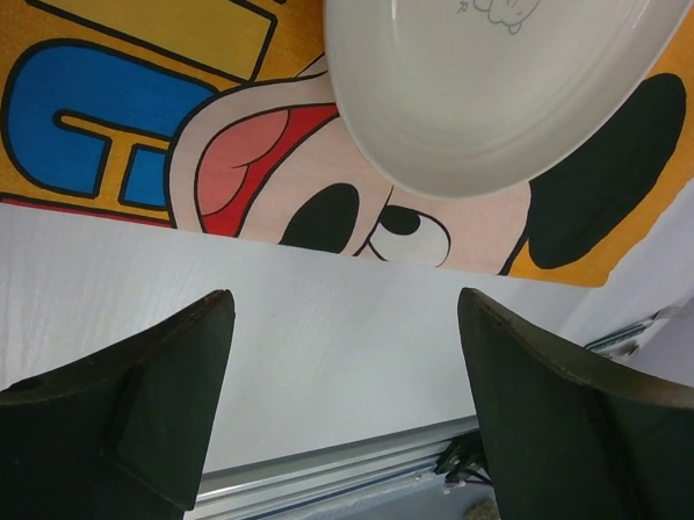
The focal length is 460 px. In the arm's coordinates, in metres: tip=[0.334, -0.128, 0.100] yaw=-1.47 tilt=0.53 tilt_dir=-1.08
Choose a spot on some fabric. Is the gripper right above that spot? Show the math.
Fabric: pixel (158, 95)
Where the gripper would land: (258, 184)
Gap right in the picture ≈ -0.033 m
Gap up in the picture ≈ 0.049 m
Picture right, in the arm's axes = (cos(yaw), sin(yaw)) = (cos(-1.47), sin(-1.47)) = (0.101, -0.995)
Picture up, in the arm's axes = (-sin(yaw), cos(yaw)) = (0.995, 0.101)
Move = gap right × picture right + gap up × picture up = -0.033 × (0.101, -0.995) + 0.049 × (0.995, 0.101) = (0.045, 0.038) m
Target = tip + move = (0.334, -0.128) + (0.045, 0.038) = (0.379, -0.090) m
Distance to move = √(0.045² + 0.038²) = 0.059 m
Lined up (within 0.02 m)? 0.059 ≥ 0.02, so no
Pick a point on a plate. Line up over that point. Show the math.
Plate: pixel (476, 72)
Where the gripper would land: (258, 184)
Gap right in the picture ≈ 0.113 m
Gap up in the picture ≈ 0.035 m
Picture right, in the arm's axes = (cos(yaw), sin(yaw)) = (cos(-1.47), sin(-1.47)) = (0.101, -0.995)
Picture up, in the arm's axes = (-sin(yaw), cos(yaw)) = (0.995, 0.101)
Move = gap right × picture right + gap up × picture up = 0.113 × (0.101, -0.995) + 0.035 × (0.995, 0.101) = (0.046, -0.109) m
Target = tip + move = (0.334, -0.128) + (0.046, -0.109) = (0.380, -0.237) m
Distance to move = √(0.046² + (-0.109)²) = 0.118 m
Already lined up (within 0.02 m)? 0.118 ≥ 0.02, so no
